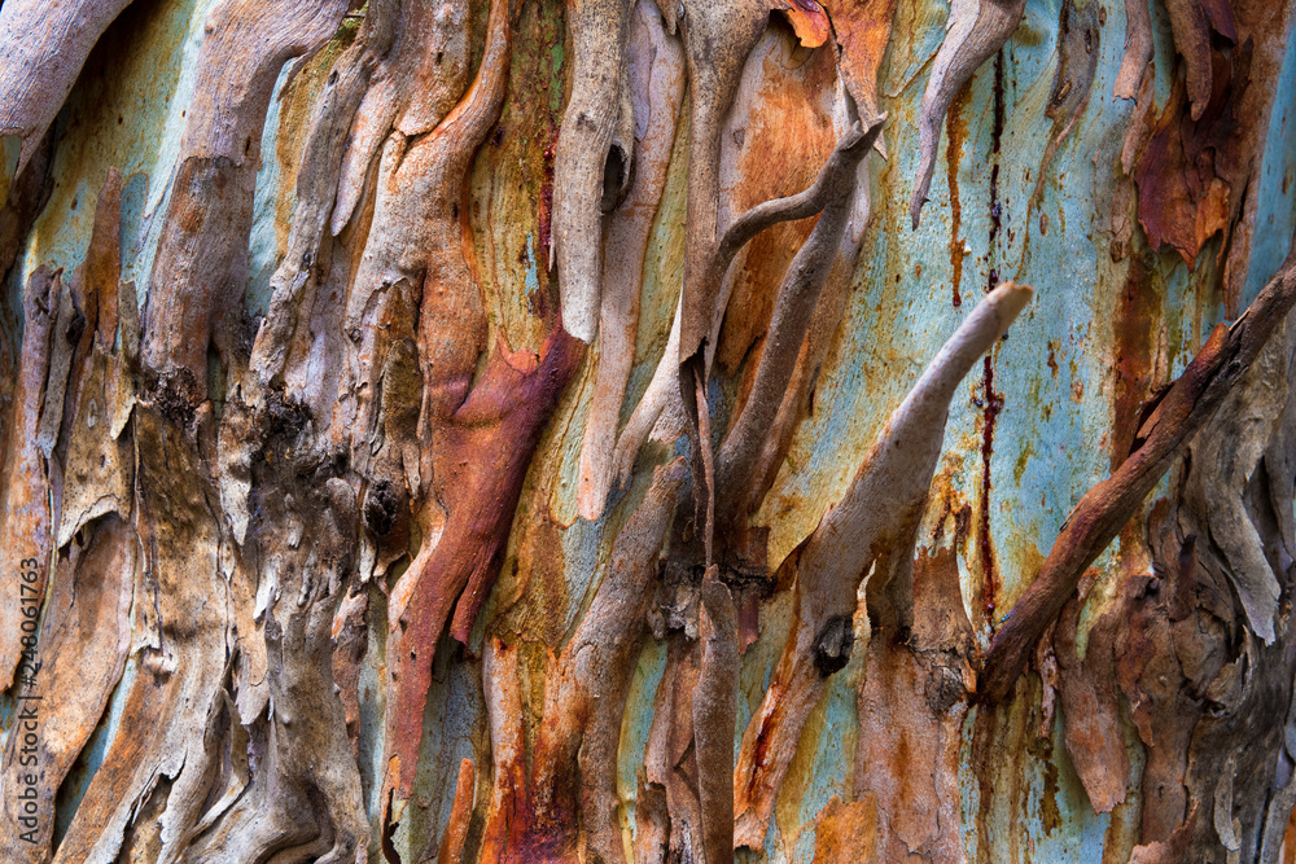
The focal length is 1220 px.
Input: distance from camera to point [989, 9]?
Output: ~75.4 centimetres
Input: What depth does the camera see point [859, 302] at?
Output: ~77.1 centimetres
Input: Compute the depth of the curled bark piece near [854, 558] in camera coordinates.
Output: ~73.0 centimetres
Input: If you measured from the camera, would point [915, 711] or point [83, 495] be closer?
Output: Point [915, 711]
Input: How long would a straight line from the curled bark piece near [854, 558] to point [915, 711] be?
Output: ~9.9 centimetres
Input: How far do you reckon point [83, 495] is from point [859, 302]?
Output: ~54.3 centimetres
